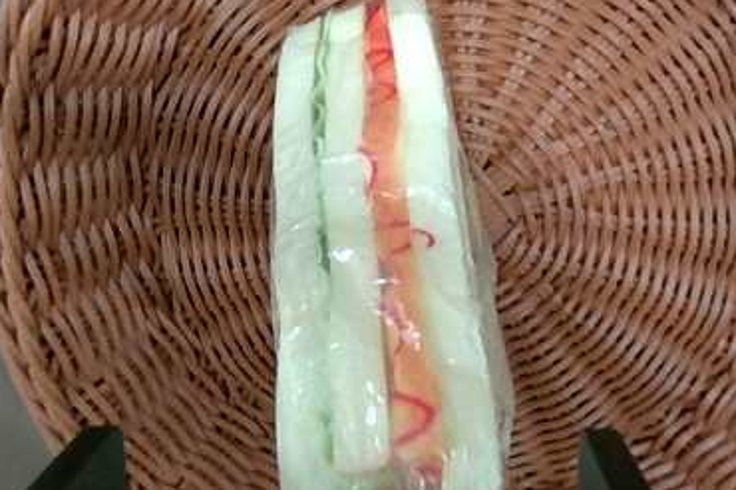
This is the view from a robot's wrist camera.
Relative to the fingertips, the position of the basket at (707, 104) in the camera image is higher.
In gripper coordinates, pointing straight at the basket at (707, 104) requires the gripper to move up.
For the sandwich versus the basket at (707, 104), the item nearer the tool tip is the sandwich.
